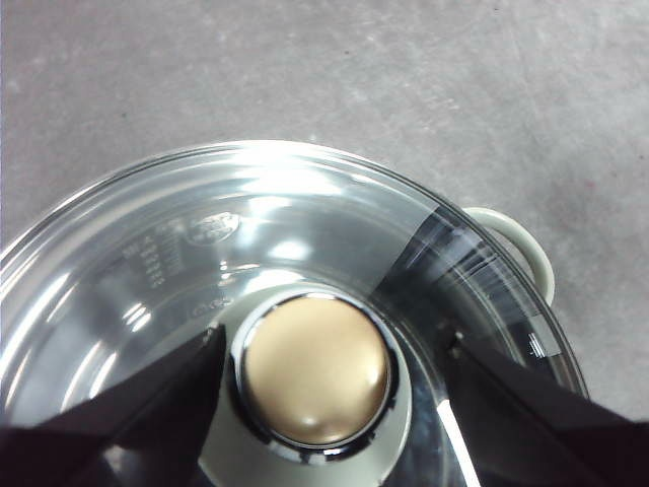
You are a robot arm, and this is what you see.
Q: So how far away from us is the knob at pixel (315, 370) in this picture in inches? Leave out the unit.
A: 4.7
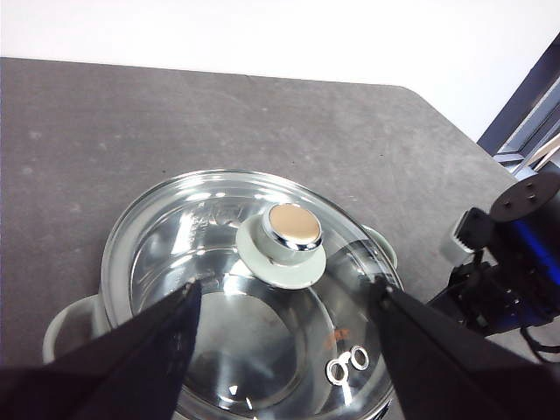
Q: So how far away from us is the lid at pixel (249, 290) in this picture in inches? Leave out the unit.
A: 16.3
